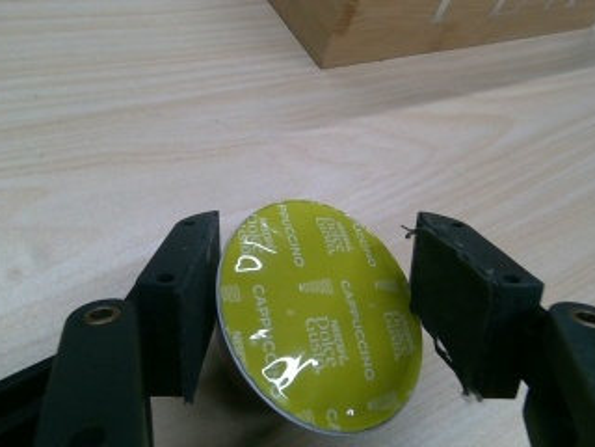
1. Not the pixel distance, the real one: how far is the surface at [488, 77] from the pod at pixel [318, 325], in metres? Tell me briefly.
Looks like 0.201 m.
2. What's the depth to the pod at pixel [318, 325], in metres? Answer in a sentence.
The pod at pixel [318, 325] sits about 0.087 m away.
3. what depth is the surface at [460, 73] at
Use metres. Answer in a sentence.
It's about 0.223 m away.
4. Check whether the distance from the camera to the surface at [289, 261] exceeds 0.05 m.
Yes.
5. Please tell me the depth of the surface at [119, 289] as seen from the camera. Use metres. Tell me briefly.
Somewhere near 0.121 m.
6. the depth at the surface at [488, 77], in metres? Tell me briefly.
0.227 m.
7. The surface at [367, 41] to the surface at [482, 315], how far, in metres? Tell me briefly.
roughly 0.162 m
